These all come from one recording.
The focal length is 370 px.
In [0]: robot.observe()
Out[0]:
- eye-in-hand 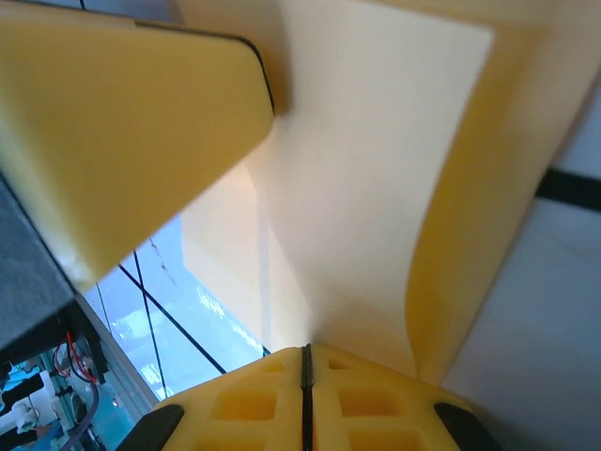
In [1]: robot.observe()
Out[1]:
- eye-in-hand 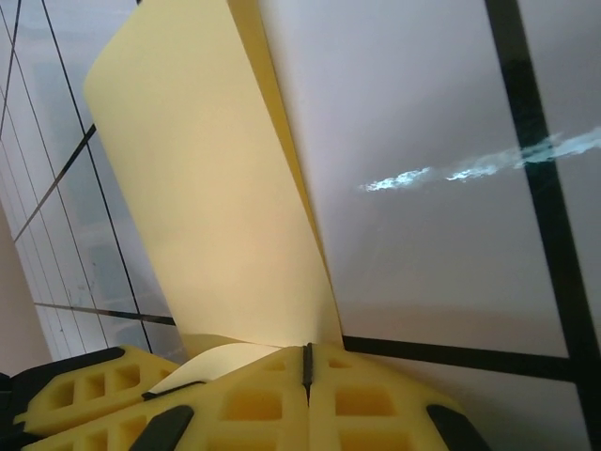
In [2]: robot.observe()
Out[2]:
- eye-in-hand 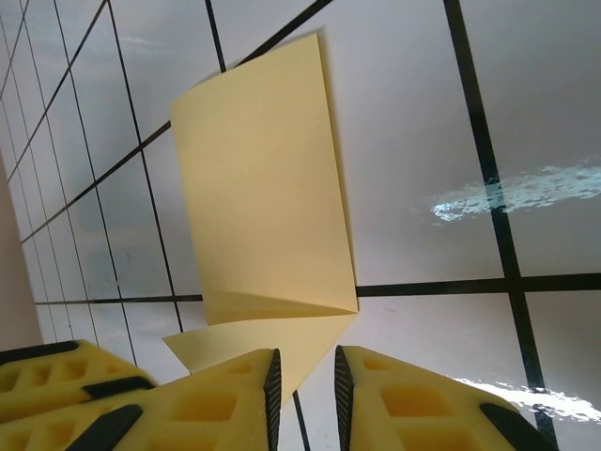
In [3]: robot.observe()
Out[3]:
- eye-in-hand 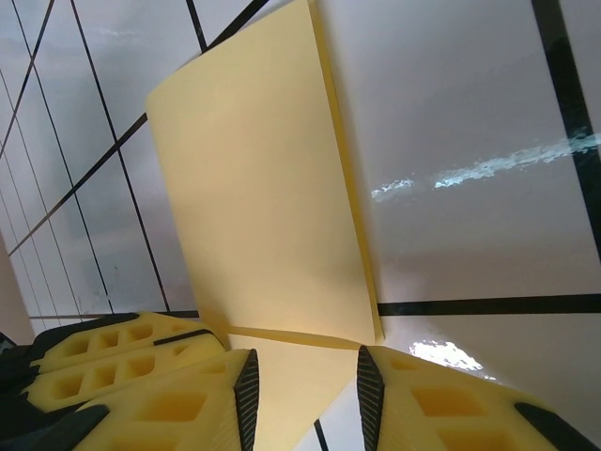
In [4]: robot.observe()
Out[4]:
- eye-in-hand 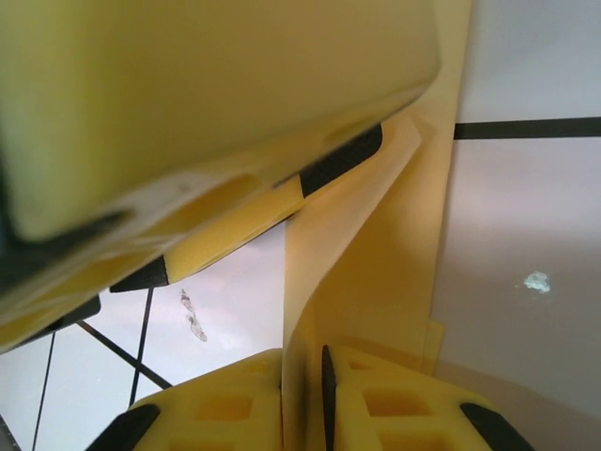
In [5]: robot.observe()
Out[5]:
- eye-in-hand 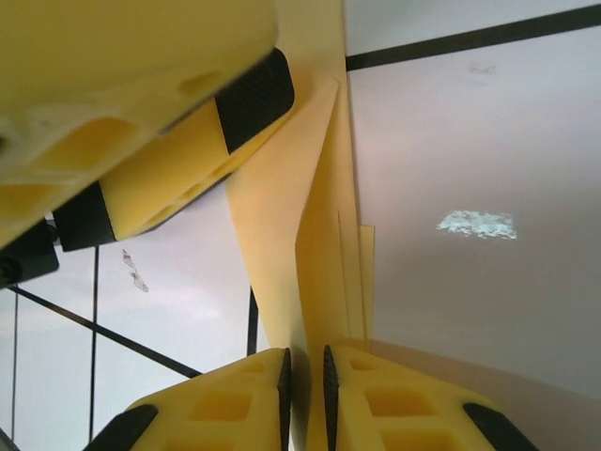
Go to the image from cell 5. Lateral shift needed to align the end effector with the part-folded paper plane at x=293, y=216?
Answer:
0.4 cm to the left.
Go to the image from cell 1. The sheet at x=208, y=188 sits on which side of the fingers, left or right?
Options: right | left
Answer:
left
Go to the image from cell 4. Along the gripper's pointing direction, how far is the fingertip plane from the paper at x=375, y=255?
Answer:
1.4 cm.
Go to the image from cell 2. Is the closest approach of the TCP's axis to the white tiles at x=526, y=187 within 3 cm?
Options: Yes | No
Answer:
No
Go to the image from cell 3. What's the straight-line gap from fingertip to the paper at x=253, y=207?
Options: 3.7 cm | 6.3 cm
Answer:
6.3 cm
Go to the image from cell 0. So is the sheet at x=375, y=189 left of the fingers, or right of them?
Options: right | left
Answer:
right
